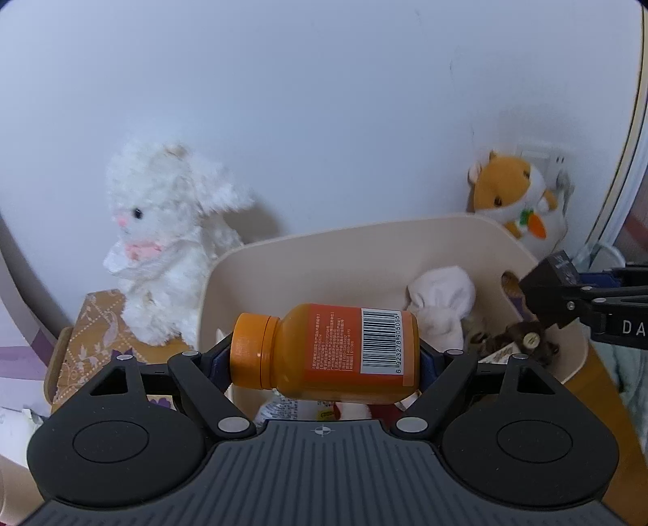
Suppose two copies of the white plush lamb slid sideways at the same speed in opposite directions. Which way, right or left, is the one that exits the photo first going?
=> Left.
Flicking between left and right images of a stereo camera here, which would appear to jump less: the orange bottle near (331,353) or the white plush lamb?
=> The white plush lamb.
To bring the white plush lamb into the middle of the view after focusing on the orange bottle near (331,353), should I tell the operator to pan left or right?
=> Left.
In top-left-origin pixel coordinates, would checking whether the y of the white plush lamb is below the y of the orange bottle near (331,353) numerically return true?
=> Yes.
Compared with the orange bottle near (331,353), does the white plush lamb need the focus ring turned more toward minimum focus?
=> No.
